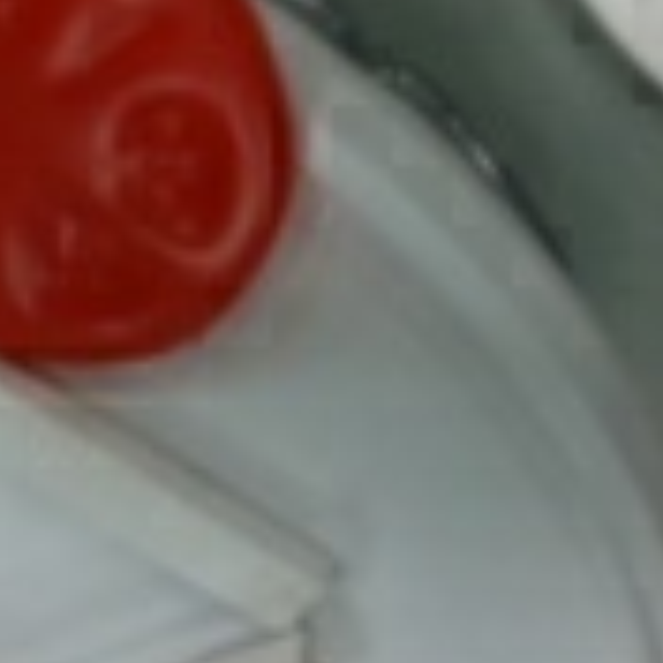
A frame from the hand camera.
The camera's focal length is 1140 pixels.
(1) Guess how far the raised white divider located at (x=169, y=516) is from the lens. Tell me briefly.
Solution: Looks like 5.9 in.
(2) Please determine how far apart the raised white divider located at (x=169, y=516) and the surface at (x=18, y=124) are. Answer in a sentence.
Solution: That's roughly 2.1 in.
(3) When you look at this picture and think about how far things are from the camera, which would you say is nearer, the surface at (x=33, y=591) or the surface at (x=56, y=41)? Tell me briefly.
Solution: Looks like the surface at (x=56, y=41).
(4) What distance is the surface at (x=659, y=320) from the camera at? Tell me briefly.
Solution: Roughly 8.9 in.
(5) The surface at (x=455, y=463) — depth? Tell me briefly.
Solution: Close to 5.8 in.
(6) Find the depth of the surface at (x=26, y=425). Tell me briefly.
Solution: Roughly 5.8 in from the viewpoint.
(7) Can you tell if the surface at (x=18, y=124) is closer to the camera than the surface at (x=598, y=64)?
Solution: yes
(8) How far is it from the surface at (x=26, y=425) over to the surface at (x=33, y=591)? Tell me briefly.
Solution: Approximately 1.1 in.
